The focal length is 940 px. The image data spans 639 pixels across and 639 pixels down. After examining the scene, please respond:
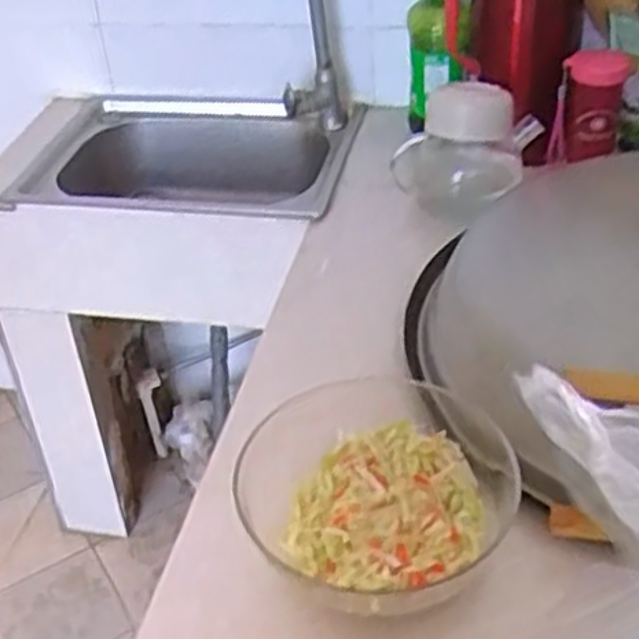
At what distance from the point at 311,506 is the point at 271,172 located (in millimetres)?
716

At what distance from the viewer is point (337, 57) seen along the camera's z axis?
134.6cm

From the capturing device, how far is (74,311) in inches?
54.62

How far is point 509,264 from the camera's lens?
0.936 m

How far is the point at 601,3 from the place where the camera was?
4.208ft

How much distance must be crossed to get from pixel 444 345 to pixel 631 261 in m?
0.185

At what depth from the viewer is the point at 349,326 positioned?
1.060 m

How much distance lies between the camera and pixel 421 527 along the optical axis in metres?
0.753

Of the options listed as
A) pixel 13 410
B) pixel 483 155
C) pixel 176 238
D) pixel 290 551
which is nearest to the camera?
pixel 290 551

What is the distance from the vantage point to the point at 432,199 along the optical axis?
1.185 m

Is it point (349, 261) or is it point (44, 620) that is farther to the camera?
point (44, 620)

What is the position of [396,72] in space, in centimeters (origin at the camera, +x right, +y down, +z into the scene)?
(11.9, -38.2, 143.7)

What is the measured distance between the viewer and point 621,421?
346 millimetres

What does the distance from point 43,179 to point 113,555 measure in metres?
0.726

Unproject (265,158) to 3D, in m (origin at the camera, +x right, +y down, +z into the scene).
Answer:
(-0.081, -0.242, 1.398)

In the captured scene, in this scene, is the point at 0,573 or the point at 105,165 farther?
the point at 0,573

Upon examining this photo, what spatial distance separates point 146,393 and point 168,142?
1.705 feet

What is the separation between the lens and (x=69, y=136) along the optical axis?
1357 mm

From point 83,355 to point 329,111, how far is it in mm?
537

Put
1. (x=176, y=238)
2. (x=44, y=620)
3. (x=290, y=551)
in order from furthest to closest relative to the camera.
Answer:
(x=44, y=620)
(x=176, y=238)
(x=290, y=551)

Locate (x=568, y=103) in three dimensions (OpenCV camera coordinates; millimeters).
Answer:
(314, -273, 1180)

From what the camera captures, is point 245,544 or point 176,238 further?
point 176,238

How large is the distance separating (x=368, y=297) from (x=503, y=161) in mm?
256
